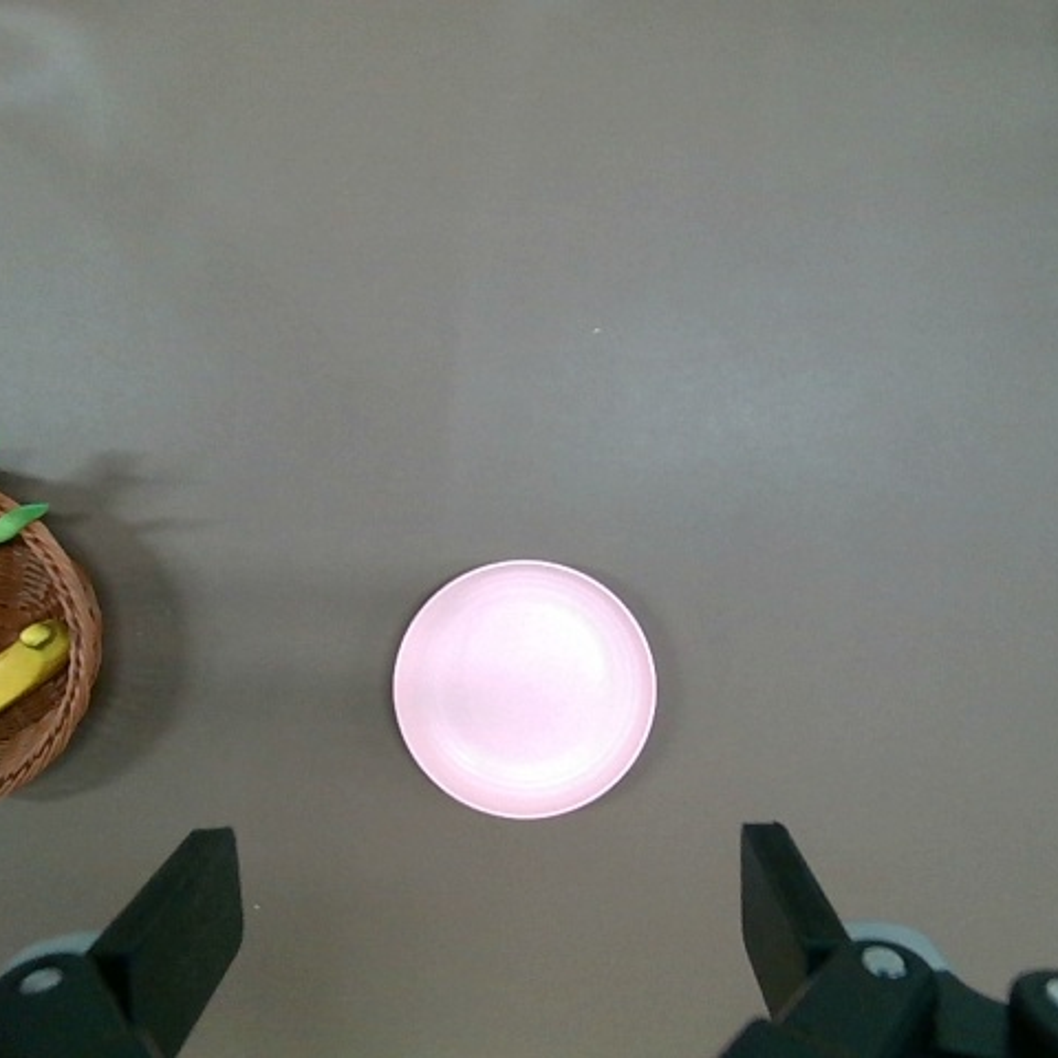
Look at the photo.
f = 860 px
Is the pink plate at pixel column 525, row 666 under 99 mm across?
nope
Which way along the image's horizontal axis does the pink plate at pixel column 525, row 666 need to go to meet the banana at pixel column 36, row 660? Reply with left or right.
left
